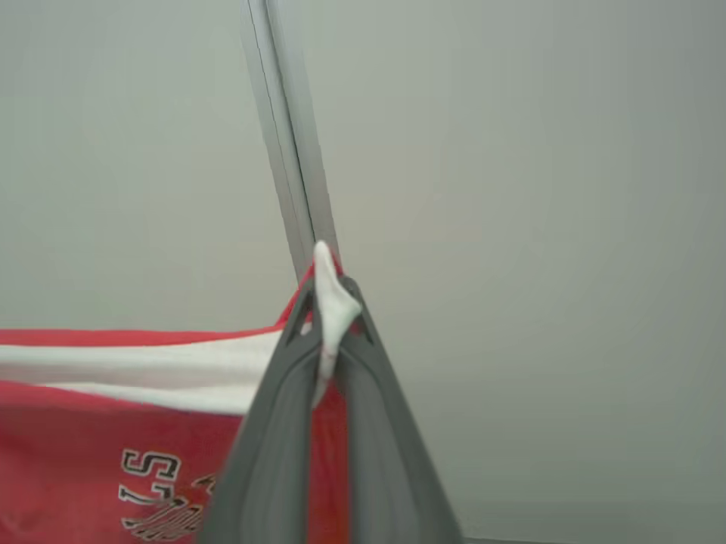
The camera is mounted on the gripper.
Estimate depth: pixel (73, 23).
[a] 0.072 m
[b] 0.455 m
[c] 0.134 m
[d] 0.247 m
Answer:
b
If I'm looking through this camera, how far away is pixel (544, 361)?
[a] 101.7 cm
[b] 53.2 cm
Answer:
b
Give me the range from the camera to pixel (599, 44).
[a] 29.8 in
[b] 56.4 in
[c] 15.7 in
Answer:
c
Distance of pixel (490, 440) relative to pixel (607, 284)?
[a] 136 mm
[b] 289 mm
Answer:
b
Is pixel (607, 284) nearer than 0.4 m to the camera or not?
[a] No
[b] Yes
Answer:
a
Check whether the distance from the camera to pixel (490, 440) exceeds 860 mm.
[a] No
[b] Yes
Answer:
a
